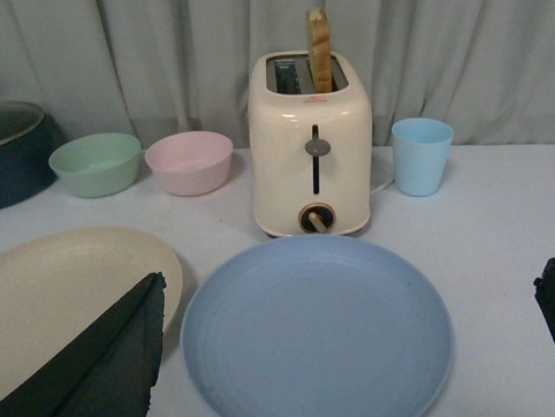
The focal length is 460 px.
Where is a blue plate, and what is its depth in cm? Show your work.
Position in the image: (317, 341)
Endpoints: (181, 338), (453, 338)
Apparent span = 453 − 181 = 272 px
Actual span ≈ 22.1 cm
Distance = focal length × actual span ÷ apparent span = 460 × 22.1 ÷ 272 = 37.4 cm
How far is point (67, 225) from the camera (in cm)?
55.6
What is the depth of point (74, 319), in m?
0.420
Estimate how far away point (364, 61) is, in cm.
60.5
